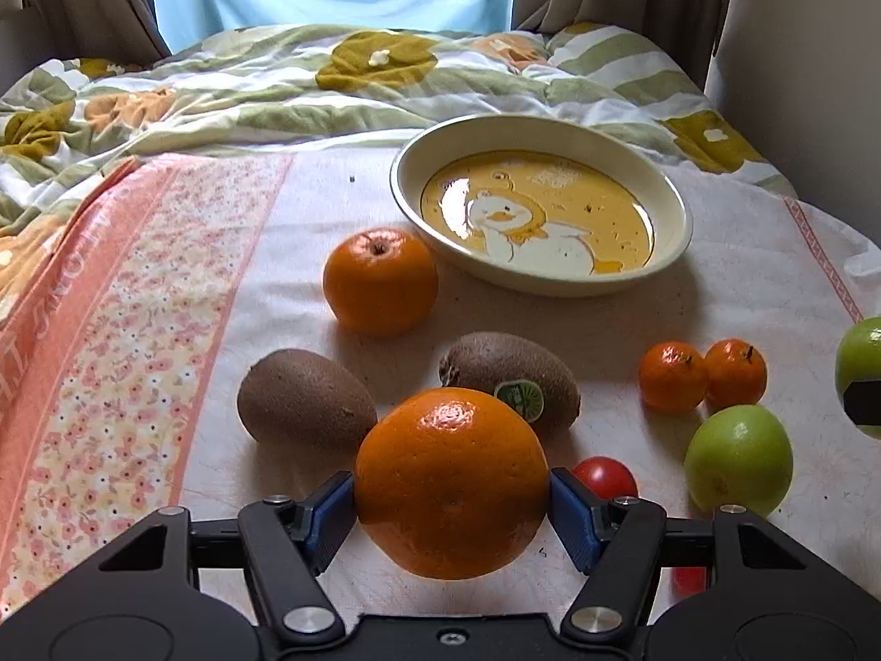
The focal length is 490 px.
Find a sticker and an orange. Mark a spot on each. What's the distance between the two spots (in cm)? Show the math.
Sticker: pixel (523, 395), depth: about 19.4 cm
Orange: pixel (451, 474), depth: about 12.5 cm
Offset in the image plane: about 3.3 cm
Depth offset = 19.4 - 12.5 = 6.9 cm
Distance = sqrt(offset in the image plane^2 + depth offset^2) = sqrt(3.3^2 + 6.9^2) = 7.6 cm
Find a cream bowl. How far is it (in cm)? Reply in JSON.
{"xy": [447, 141], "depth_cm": 34.0}
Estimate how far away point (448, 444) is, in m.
0.128
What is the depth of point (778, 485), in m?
0.171
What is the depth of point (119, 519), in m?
0.186
